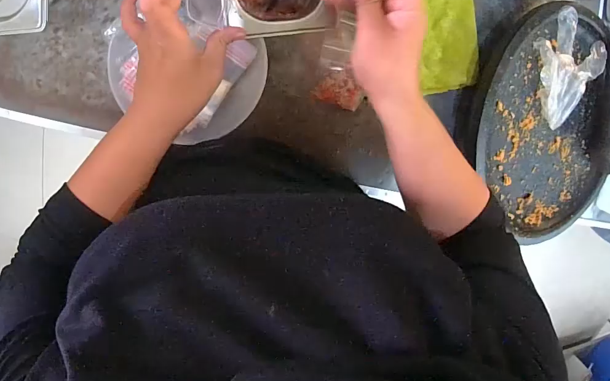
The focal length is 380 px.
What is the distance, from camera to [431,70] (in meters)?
0.46

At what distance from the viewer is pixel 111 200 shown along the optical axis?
0.29 m

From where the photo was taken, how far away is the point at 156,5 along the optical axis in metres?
0.23

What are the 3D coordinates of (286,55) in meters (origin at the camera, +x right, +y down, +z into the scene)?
(-0.020, -0.161, 0.438)

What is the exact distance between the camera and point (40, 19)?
28.1cm

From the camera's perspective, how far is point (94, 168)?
0.987ft

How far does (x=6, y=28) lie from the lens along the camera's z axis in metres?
0.28

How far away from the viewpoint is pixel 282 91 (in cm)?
45.5

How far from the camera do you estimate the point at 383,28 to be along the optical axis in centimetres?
27.4

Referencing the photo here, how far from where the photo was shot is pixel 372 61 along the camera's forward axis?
0.926ft

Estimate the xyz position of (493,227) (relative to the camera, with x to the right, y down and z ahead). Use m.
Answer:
(0.193, 0.044, 0.353)
